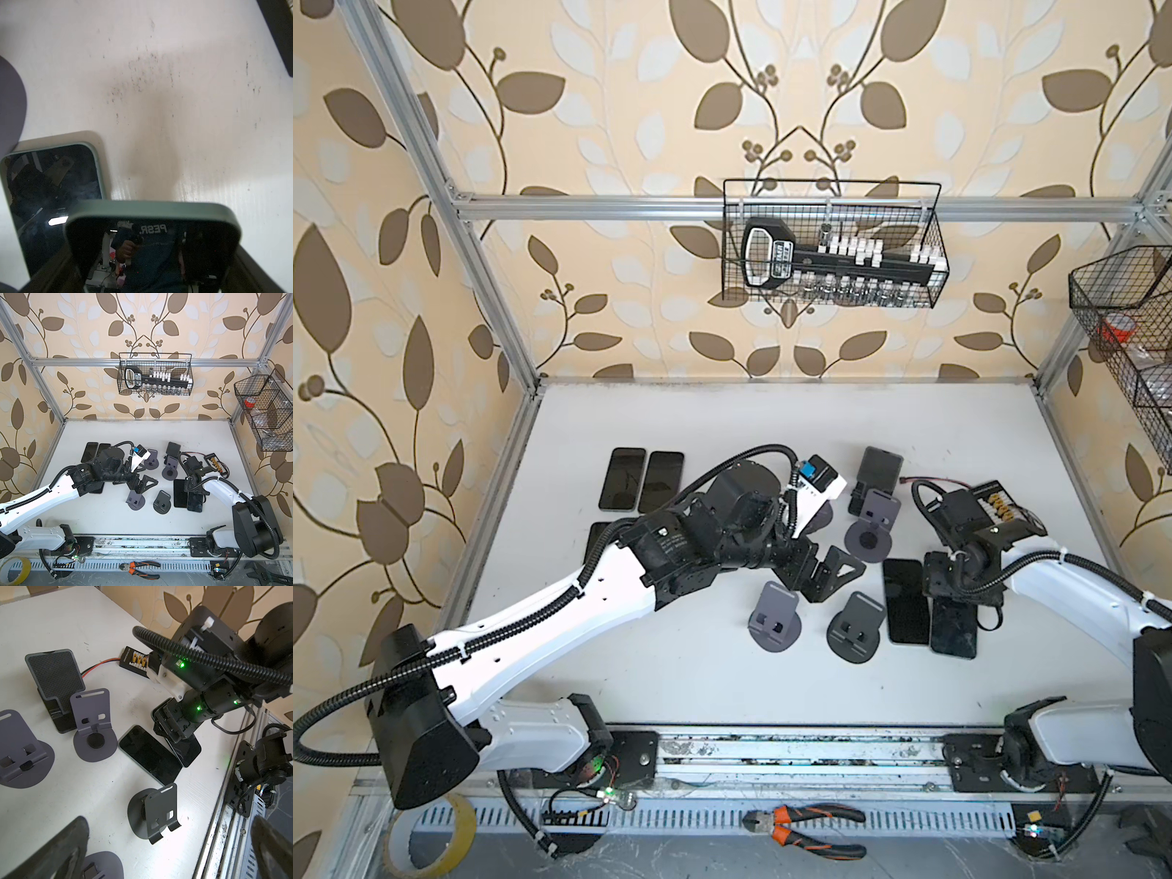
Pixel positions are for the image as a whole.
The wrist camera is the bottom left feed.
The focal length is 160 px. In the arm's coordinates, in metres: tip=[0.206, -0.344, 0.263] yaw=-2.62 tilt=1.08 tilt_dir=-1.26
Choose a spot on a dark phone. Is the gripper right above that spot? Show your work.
Dark phone: pixel (149, 753)
Going straight down, the gripper lands at: (120, 837)
Error right in the picture: about 0.040 m
Error up in the picture: about 0.154 m
Picture right, in the arm's axes = (cos(yaw), sin(yaw)) = (cos(-2.62), sin(-2.62)) = (-0.867, -0.498)
Picture up, in the arm's axes = (-sin(yaw), cos(yaw)) = (0.498, -0.867)
Move = error right * picture right + error up * picture up = 0.040 * (-0.867, -0.498) + 0.154 * (0.498, -0.867) = (0.042, -0.153) m
New position = tip + move = (0.206, -0.344) + (0.042, -0.153) = (0.248, -0.497) m
Distance to move = sqrt(0.042^2 + (-0.153)^2) = 0.159 m
Lined up (within 0.02 m)? 0.159 >= 0.02, so no
